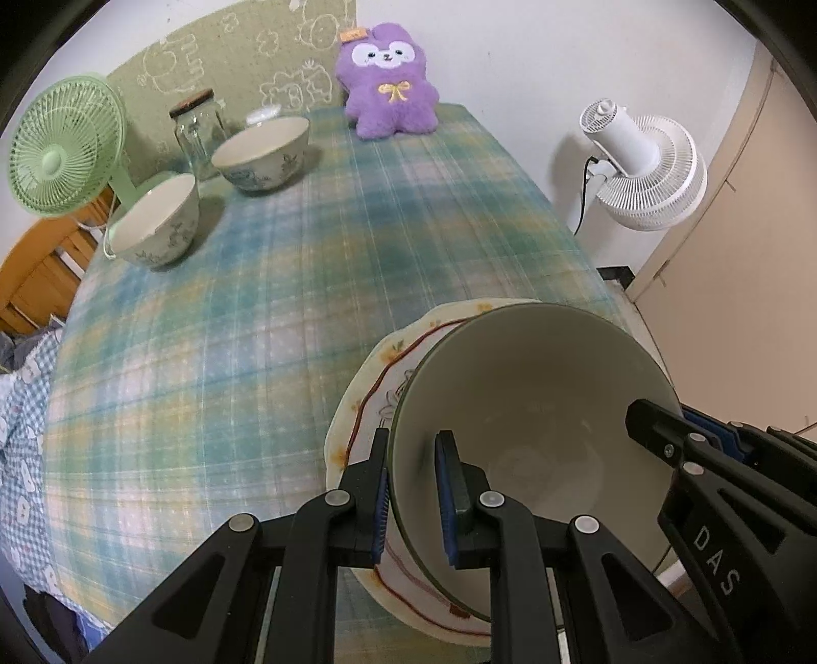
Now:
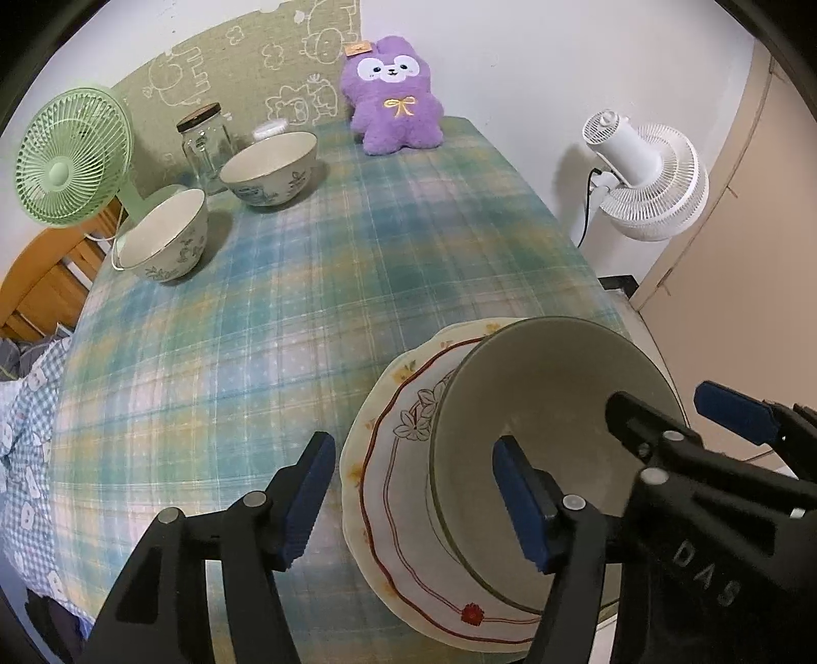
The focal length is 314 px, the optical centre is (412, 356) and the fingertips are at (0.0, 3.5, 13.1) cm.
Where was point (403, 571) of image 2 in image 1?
[388, 561]
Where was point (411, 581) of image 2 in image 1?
[398, 571]
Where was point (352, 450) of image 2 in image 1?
[337, 433]
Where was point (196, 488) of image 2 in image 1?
[183, 474]
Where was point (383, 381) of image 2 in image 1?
[370, 361]
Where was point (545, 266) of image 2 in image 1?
[539, 250]
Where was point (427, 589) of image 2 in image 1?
[414, 579]
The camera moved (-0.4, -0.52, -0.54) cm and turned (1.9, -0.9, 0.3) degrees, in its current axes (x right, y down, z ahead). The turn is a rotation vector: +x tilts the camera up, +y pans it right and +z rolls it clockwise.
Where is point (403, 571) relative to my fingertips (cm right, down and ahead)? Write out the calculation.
In image 1: (388, 561)
Lens distortion: too large to triangulate
Estimated depth ≈ 12.5 cm
Right of the camera ≈ -0.4 cm
Down from the camera ≈ 10.3 cm
Offset = (right, down, depth) - fingertips = (-0.4, 10.3, 12.5) - (0.0, 3.5, 13.1) = (-0.4, 6.8, -0.6) cm
Between the fingers? no
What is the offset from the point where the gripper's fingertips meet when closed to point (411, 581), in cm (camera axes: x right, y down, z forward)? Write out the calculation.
In image 1: (398, 571)
Lens distortion: too large to triangulate
Estimated depth ≈ 12.3 cm
Right of the camera ≈ 0.0 cm
Down from the camera ≈ 10.8 cm
Offset = (right, down, depth) - fingertips = (0.0, 10.8, 12.3) - (0.0, 3.5, 13.1) = (0.0, 7.3, -0.8) cm
Between the fingers? no
